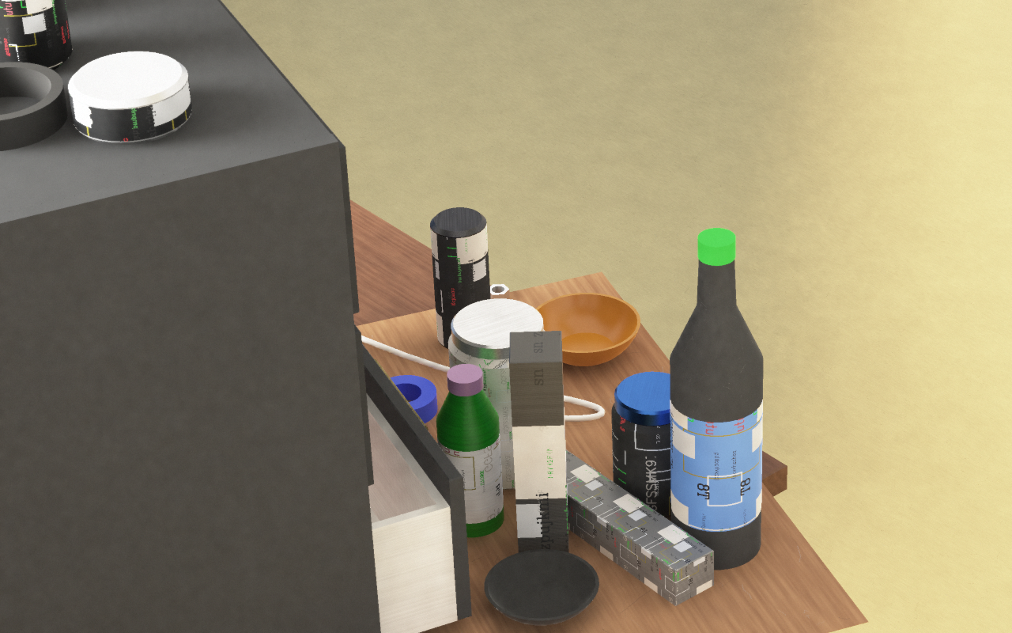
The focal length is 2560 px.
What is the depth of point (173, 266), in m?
1.79
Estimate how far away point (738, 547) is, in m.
2.14
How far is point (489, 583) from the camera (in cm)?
211.6
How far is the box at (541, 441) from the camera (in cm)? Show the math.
Actual span ≈ 4.2 cm
Opposite edges: (513, 443), (565, 441)
Apparent span = √((565 − 513)² + (443 − 441)²) = 52 px
Distance from the camera = focal length × actual span ÷ apparent span = 2560 × 4.2 ÷ 52 = 206.8 cm
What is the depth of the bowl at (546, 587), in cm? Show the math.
Actual span ≈ 9.4 cm
Opposite edges: (484, 587), (598, 587)
Apparent span = 598 − 484 = 114 px
Distance from the camera = focal length × actual span ÷ apparent span = 2560 × 9.4 ÷ 114 = 211.1 cm
